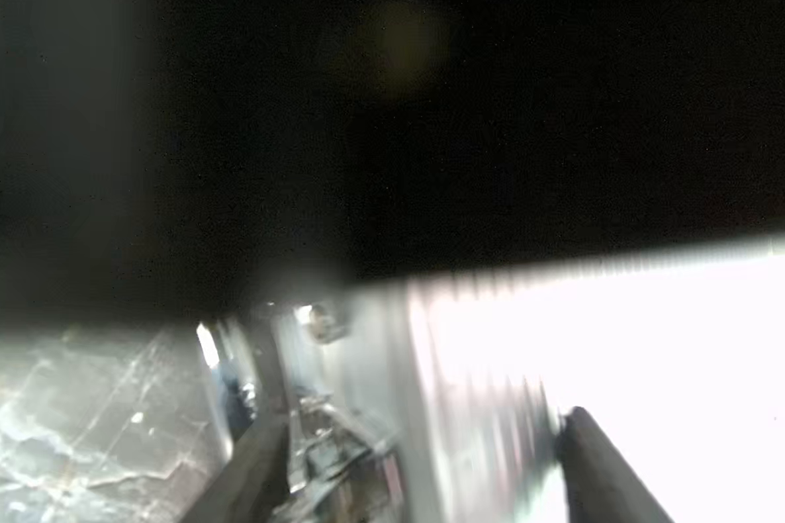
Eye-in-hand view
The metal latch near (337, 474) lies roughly 0.020 m from the fingertips.
